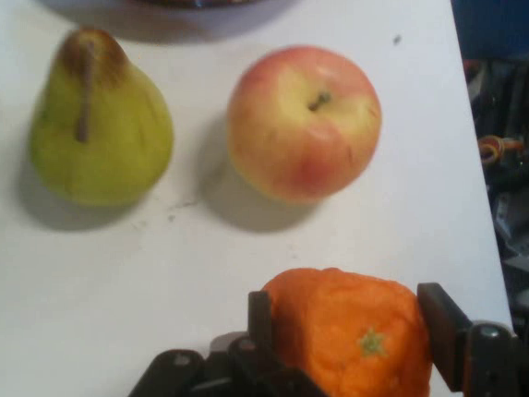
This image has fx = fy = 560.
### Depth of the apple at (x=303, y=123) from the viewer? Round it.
About 26 cm from the camera.

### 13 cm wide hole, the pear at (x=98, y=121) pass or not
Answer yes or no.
Yes

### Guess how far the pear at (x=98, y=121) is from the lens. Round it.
That's 25 cm.

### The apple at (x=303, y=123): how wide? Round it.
8 cm, roughly.

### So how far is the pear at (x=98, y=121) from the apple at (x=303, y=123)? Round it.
They're about 9 cm apart.

